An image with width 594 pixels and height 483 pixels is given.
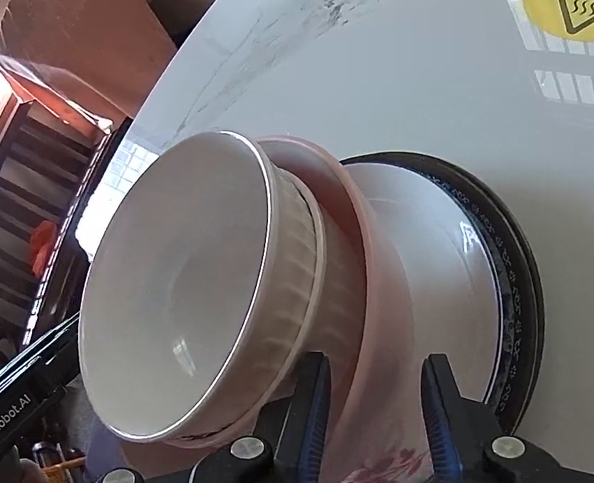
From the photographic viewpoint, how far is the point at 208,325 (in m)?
0.163

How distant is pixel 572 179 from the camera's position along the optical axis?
0.179 m

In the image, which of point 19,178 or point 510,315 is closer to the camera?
point 510,315

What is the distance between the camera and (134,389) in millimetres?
153

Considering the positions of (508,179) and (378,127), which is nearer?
(508,179)

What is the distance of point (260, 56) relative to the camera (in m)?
0.434

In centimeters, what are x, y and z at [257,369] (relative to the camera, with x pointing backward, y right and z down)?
(-10.9, -1.1, 3.3)

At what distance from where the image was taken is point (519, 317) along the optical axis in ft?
0.483

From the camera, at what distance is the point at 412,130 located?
10.15 inches

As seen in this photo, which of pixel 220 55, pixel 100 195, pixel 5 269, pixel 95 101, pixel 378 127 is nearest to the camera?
pixel 378 127

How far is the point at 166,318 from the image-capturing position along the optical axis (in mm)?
172

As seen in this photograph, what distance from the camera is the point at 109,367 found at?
0.159 metres

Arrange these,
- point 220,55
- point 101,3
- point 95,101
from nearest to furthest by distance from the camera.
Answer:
point 220,55 → point 101,3 → point 95,101

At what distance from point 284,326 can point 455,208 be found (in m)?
0.099

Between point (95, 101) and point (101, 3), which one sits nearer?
point (101, 3)

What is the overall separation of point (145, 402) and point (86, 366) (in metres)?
0.033

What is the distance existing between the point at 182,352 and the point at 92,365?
0.132ft

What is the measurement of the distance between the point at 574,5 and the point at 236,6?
48.4cm

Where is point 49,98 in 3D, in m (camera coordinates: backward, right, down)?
(-2.063, -1.442, -0.802)

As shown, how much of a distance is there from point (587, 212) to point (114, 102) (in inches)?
87.79

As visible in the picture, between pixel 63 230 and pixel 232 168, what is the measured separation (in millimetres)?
2481

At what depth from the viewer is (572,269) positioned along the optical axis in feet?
0.541

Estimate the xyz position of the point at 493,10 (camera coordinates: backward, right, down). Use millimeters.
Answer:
(-252, 132, -168)
